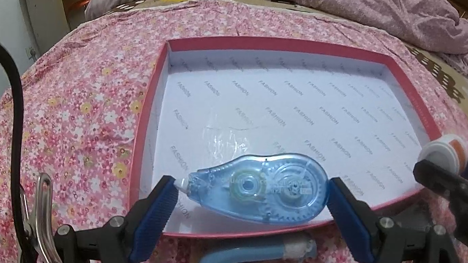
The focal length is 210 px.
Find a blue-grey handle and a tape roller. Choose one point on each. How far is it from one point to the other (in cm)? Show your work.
Blue-grey handle: pixel (225, 262), depth ≈ 9.5 cm
Tape roller: pixel (259, 191), depth ≈ 10.2 cm
Difference in the image plane ≈ 4.6 cm
Depth difference = 10.2 - 9.5 = 0.7 cm
Distance = √(difference in the image plane² + depth difference²) = √(4.6² + 0.7²) = 4.7 cm
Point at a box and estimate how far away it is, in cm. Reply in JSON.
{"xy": [425, 114], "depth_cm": 17.8}
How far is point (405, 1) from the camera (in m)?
0.483
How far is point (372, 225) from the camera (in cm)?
6.6
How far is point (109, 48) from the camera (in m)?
0.253
